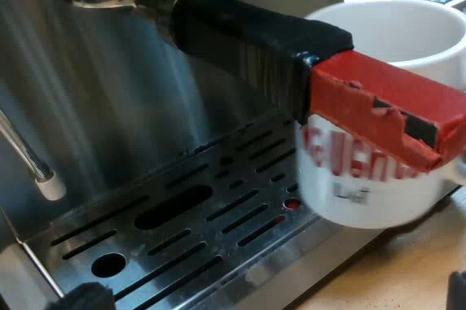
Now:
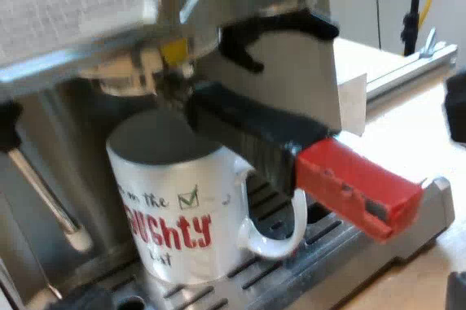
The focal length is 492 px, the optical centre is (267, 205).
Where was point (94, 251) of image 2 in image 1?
[69, 200]
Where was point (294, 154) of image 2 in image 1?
[309, 65]
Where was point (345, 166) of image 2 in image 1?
[376, 78]
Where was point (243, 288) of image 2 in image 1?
[240, 245]
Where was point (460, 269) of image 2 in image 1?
out of view
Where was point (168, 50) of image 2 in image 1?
out of view
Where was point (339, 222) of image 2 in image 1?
hidden
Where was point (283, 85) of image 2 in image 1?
hidden
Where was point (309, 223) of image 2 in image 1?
hidden
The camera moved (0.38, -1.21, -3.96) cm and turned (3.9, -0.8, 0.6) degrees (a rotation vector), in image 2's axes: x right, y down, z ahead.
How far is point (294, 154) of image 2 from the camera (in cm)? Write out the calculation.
In image 1: (309, 65)
Lens distortion: small
Corrected for the turn = (309, 65) rotated by (-3.9, 0.8, -0.6) degrees = (314, 100)
Shift in y = 100 − 154 = -54 px
Pixels from centre = 100 − 205 = -105 px
Depth = (focal length × move down − pixels from centre × move ahead) / shift = (492 × (-1.21) − (-105) × (-3.96)) / (-54) = (-595.32 − 415.8) / (-54) = -1011.12 / (-54) = 18.7 cm
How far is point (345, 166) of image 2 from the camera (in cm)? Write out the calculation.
In image 1: (376, 78)
Lens distortion: small
Corrected for the turn = (376, 78) rotated by (-3.9, 0.8, -0.6) degrees = (380, 112)
Shift in y = 112 − 166 = -54 px
Pixels from centre = 112 − 205 = -93 px
Depth = (focal length × move down − pixels from centre × move ahead) / shift = (492 × (-1.21) − (-93) × (-3.96)) / (-54) = (-595.32 − 368.28) / (-54) = -963.6 / (-54) = 17.8 cm
